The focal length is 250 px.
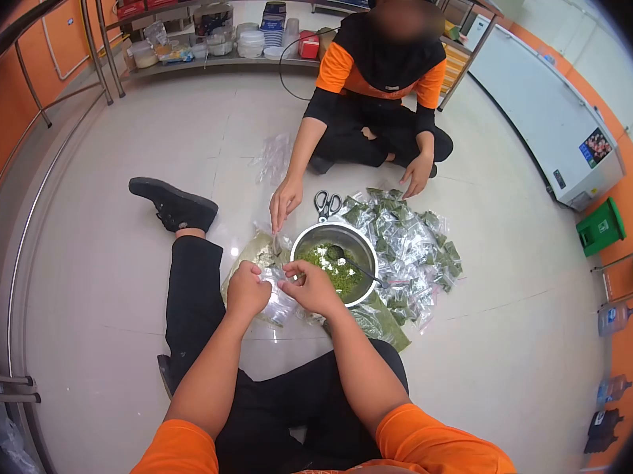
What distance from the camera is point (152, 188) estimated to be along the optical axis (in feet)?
1.770

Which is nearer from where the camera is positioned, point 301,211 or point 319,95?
point 319,95

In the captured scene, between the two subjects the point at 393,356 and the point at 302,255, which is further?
the point at 302,255

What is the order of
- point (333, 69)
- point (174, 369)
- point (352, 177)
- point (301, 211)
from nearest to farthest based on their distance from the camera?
point (174, 369), point (333, 69), point (301, 211), point (352, 177)

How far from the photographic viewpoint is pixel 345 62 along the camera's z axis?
1.859 feet

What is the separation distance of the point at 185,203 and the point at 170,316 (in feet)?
0.980

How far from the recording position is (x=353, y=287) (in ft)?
2.199

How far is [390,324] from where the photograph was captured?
23.62 inches

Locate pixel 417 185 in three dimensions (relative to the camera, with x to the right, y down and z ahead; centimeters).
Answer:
(30.6, -15.7, 68.8)

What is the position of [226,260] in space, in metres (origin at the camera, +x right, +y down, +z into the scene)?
(-0.246, 0.064, 0.633)

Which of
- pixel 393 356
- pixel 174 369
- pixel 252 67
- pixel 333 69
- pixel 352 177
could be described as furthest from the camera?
pixel 252 67

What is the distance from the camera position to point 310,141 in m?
0.617

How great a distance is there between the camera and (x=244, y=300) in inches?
16.37

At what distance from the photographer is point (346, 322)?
41.2 centimetres

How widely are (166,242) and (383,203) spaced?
26.65 inches

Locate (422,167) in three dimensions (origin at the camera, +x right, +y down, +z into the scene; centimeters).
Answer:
(31.8, -20.7, 66.0)

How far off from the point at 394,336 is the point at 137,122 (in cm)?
122.3

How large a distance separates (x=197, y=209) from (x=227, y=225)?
107 millimetres

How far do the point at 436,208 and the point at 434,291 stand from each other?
1.128 ft

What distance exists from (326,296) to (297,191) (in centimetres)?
28.9

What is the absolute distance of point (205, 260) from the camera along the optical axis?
582 millimetres

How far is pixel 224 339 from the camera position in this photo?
1.199 feet

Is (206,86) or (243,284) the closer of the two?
(243,284)
